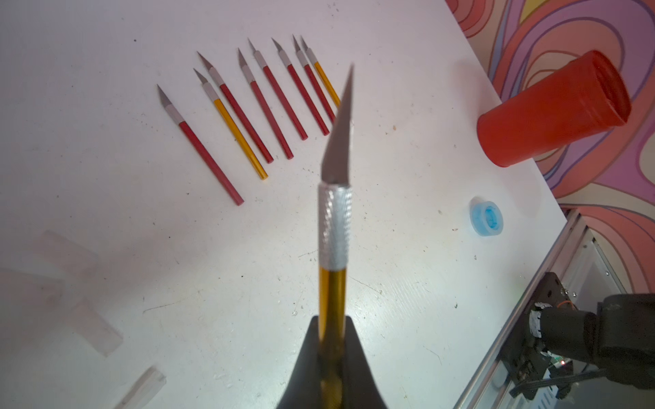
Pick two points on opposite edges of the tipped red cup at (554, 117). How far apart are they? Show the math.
Actual size ≈ 9.8 cm
Opposite edges: (535, 83), (569, 143)
Size in pixels = sqrt((569 - 535)^2 + (143 - 83)^2) = 69 px
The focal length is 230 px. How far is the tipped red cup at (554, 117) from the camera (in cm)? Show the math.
Distance from the camera = focal length * actual size / size in pixels = 230 * 9.8 / 69 = 32.7 cm
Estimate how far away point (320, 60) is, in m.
0.319
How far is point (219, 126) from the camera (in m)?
0.244
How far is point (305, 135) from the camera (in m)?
0.275
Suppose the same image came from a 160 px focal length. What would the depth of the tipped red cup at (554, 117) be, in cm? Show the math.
Distance from the camera = focal length * actual size / size in pixels = 160 * 9.8 / 69 = 22.7 cm
